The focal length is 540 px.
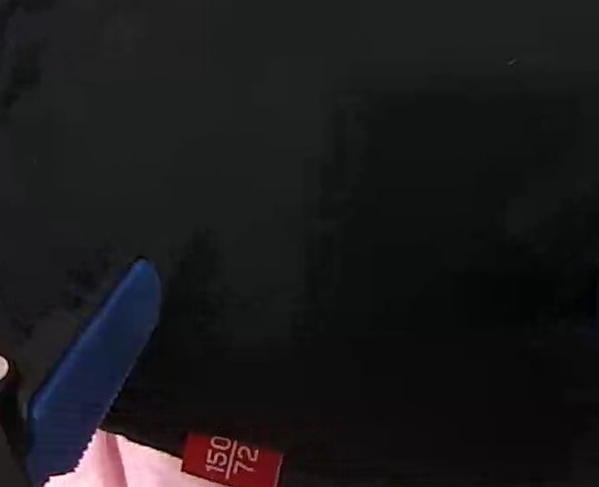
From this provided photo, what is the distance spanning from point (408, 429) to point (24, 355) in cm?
7.8

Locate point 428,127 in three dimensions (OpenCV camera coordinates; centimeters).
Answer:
(3.1, -2.8, 12.5)

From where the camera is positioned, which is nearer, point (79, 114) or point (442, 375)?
point (442, 375)

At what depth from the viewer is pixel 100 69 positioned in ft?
0.490

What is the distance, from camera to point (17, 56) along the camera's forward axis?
15.8 cm

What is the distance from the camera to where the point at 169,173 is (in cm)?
13.7

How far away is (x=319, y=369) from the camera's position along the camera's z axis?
120mm

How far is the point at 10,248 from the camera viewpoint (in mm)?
142

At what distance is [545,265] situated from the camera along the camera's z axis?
0.112 metres

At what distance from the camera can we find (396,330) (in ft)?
0.384

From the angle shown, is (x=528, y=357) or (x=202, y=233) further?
(x=202, y=233)

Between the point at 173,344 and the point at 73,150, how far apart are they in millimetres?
62

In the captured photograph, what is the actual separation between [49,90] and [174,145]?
2.02 inches

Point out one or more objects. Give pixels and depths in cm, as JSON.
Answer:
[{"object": "red size tag", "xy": [232, 463], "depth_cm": 11.4}]

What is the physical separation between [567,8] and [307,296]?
4.07 inches

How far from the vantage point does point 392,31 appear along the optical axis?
0.439 feet

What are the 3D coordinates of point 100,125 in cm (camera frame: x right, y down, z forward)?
(-5.8, -3.1, 14.5)
